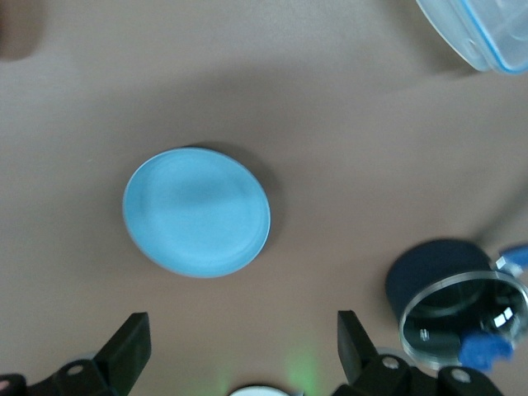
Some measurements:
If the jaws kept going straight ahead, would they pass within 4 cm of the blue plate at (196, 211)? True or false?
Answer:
False
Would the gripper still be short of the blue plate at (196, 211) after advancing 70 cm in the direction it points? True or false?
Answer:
False
